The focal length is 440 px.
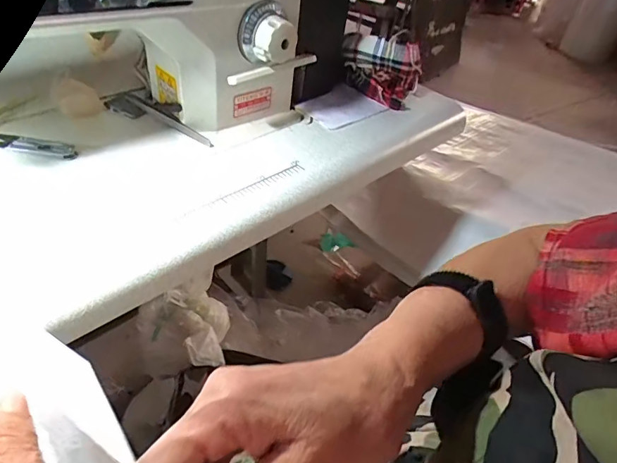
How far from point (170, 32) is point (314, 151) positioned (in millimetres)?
187

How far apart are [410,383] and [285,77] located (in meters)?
0.391

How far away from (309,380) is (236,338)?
71.0 centimetres

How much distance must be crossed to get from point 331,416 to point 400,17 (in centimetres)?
135.6

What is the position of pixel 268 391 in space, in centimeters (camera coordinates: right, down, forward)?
(-1.6, 6.5, 17.9)

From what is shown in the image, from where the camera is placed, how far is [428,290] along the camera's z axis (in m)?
0.278

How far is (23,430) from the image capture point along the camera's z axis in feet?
0.594

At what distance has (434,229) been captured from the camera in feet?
2.269

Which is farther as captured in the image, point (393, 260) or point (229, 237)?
point (393, 260)

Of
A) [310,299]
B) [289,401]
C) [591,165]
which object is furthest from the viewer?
[310,299]

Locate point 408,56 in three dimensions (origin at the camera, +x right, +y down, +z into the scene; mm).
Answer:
(120, -212, 528)

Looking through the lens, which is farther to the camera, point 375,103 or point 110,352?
point 110,352

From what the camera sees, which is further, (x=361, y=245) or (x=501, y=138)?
(x=501, y=138)

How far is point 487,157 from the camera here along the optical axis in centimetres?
80.0

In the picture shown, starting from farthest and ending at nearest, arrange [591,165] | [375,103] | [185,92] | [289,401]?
[591,165]
[375,103]
[185,92]
[289,401]

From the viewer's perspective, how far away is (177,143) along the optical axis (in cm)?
46.8

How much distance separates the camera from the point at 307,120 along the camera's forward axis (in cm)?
52.7

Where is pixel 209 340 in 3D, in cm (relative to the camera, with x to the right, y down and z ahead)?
(-11.8, 13.0, 52.2)

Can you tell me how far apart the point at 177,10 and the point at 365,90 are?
262 millimetres

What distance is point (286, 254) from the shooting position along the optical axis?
126.7cm

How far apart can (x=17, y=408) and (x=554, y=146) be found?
0.869 meters

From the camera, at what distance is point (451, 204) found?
27.66 inches

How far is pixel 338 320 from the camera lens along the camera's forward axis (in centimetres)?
93.1
